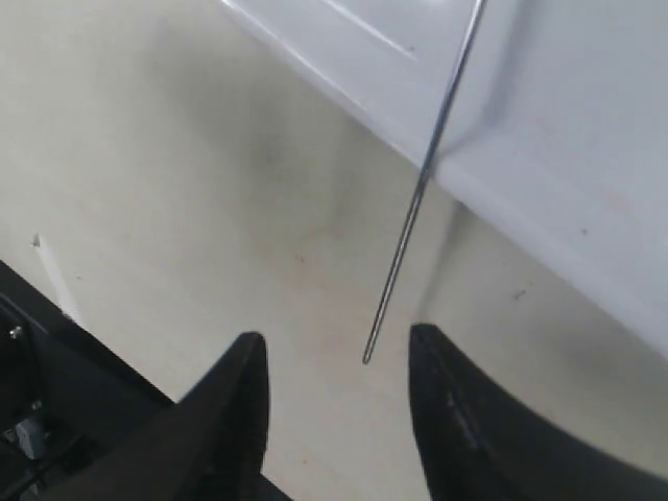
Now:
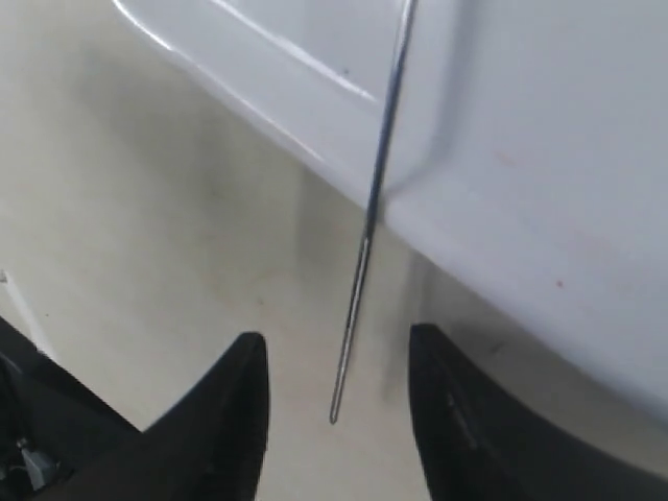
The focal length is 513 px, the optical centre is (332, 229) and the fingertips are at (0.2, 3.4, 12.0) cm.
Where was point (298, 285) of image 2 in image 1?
[342, 242]
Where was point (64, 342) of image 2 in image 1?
[92, 306]
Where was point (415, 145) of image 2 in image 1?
[469, 112]
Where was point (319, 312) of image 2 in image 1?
[360, 265]
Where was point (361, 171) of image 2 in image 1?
[419, 135]
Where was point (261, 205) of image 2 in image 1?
[316, 167]
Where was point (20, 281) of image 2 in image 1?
[52, 244]
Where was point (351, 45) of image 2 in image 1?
[418, 25]
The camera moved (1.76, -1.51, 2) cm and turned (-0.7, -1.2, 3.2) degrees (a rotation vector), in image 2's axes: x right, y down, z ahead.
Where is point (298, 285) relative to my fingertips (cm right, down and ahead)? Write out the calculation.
Match in image 1: (342, 242)
Lens distortion: small
With the camera's turn undone = (342, 242) rotated by (0.7, 1.2, -3.2) degrees = (353, 235)
Parallax in x = 353 − 298 = 55 px
Pixels from centre = 353 − 332 = 21 px
Depth = (focal length × move right − pixels from centre × move ahead) ÷ parallax = (513 × 1.76 − 21 × 2) ÷ 55 = (902.88 − 42) ÷ 55 = 860.88 ÷ 55 = 15.7 cm
Right of the camera = (x − centre x) × depth ÷ focal length = (298 − 332) × 15.7 ÷ 513 = -1.0 cm
Down from the camera = (y − centre y) × depth ÷ focal length = (285 − 229) × 15.7 ÷ 513 = 1.7 cm
From the fingertips = (right, down, depth) − fingertips = (-1.0, 1.7, 15.7) − (0.2, 3.4, 12.0) = (-1.2, -1.7, 3.7) cm
Is that point where the fingertips would close? no
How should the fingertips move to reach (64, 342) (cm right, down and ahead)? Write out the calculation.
Match in image 1: (92, 306)
Lens distortion: small
With the camera's turn undone = (92, 306) rotated by (0.7, 1.2, -3.2) degrees = (110, 312)
Parallax in x = 110 − 64 = 46 px
Pixels from centre = 110 − 332 = -222 px
Depth = (focal length × move right − pixels from centre × move ahead) ÷ parallax = (513 × 1.76 − (-222) × 2) ÷ 46 = (902.88 − (-444)) ÷ 46 = 1346.88 ÷ 46 = 29.3 cm
Right of the camera ≈ -15.1 cm
Down from the camera ≈ 6.4 cm
From the fingertips = (right, down, depth) − fingertips = (-15.1, 6.4, 29.3) − (0.2, 3.4, 12.0) = (-15.3, 3.0, 17.3) cm
Is that point where the fingertips would close? no
